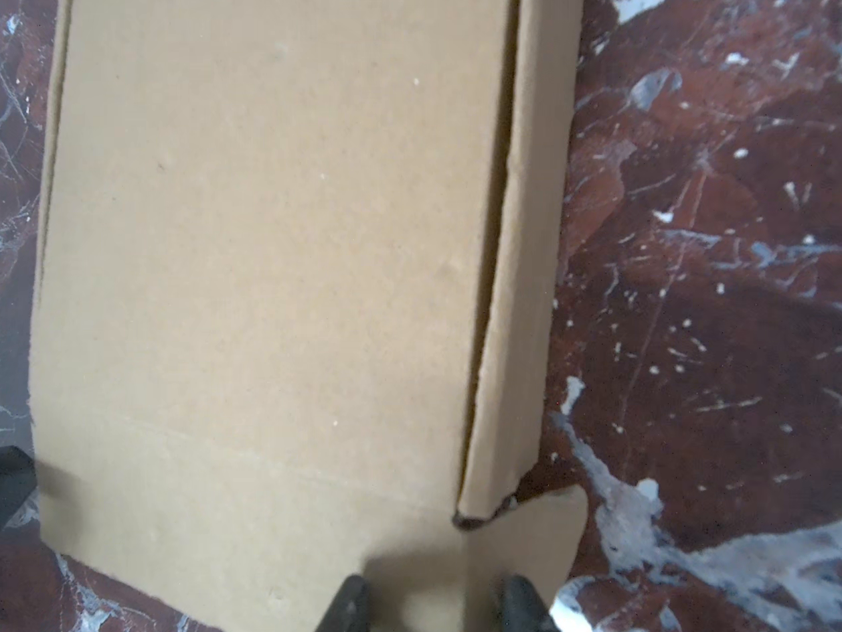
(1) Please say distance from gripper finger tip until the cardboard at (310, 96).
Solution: 10.4 centimeters
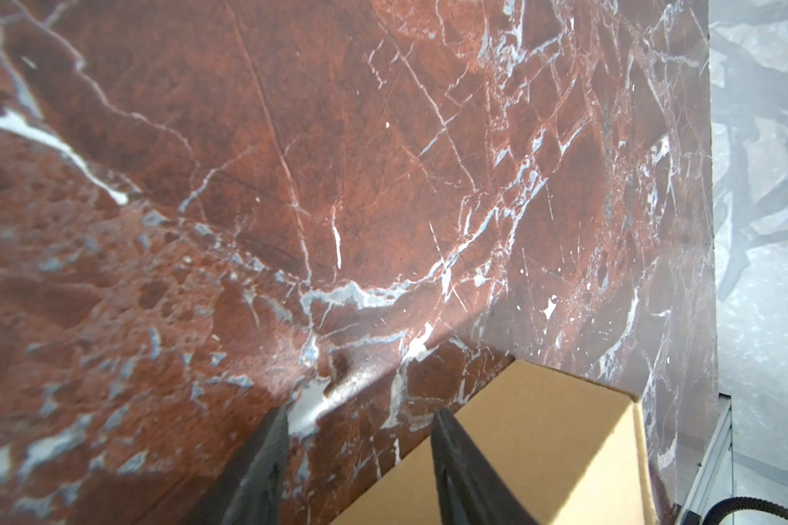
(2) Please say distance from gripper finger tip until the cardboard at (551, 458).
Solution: 6.9 centimeters
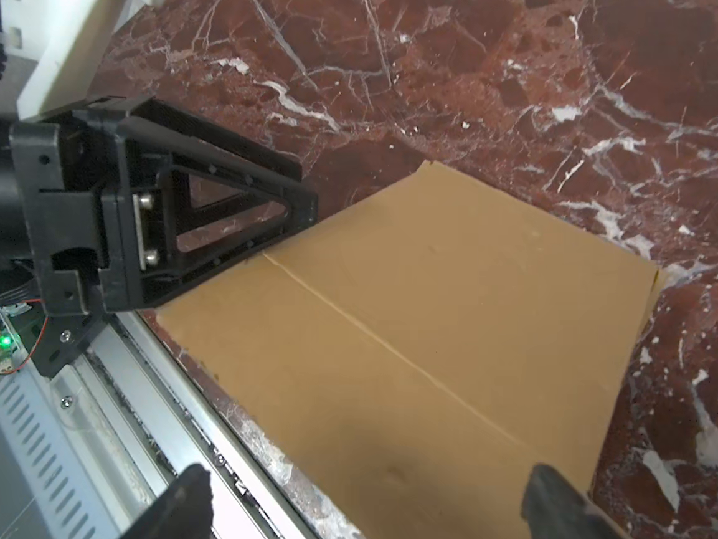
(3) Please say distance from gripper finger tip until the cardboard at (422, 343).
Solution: 7.7 centimeters
